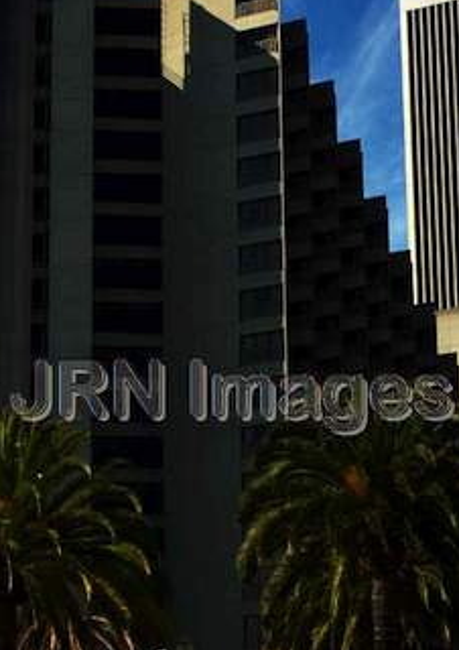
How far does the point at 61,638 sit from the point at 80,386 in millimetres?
14132

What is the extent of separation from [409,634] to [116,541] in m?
9.41

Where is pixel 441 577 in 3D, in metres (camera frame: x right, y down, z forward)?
(5.64, 6.71, 44.35)

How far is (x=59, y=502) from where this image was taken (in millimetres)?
45608

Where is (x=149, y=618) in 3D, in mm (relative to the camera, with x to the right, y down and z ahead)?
(-2194, 8021, 45635)

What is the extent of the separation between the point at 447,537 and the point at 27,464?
11.2m

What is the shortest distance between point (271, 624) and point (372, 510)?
5.48 meters

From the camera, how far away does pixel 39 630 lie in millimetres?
51655

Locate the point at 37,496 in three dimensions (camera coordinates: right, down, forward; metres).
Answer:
(-4.92, 4.40, 42.94)

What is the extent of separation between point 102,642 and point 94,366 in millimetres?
17056

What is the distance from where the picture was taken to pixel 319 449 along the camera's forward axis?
45397 millimetres

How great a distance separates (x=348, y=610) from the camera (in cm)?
4675

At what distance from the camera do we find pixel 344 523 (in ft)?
145

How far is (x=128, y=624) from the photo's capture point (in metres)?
45.2

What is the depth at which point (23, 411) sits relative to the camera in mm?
47549

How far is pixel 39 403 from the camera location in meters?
50.6

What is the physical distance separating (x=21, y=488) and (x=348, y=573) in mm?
8989

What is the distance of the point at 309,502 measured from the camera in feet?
147
